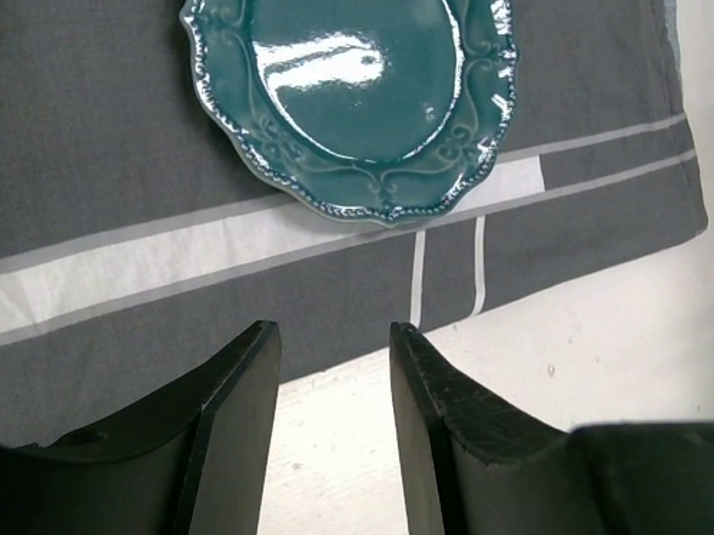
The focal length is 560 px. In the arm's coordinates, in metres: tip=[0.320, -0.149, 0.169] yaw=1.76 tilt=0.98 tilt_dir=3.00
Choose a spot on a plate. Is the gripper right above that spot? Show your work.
Plate: pixel (354, 47)
Spot straight below the gripper: (215, 306)
Gap right in the image ≈ 0.077 m
Gap up in the image ≈ 0.144 m
Image right, in the arm's axes = (cos(yaw), sin(yaw)) = (cos(1.76), sin(1.76)) = (-0.188, 0.982)
Image up, in the arm's axes = (-sin(yaw), cos(yaw)) = (-0.982, -0.188)
Move = gap right × image right + gap up × image up = 0.077 × (-0.188, 0.982) + 0.144 × (-0.982, -0.188) = (-0.156, 0.049) m
Goal = tip + move = (0.320, -0.149) + (-0.156, 0.049) = (0.164, -0.100) m
Length of the move = √((-0.156)² + 0.049²) = 0.164 m
Lined up (within 0.02 m)? 0.164 ≥ 0.02, so no
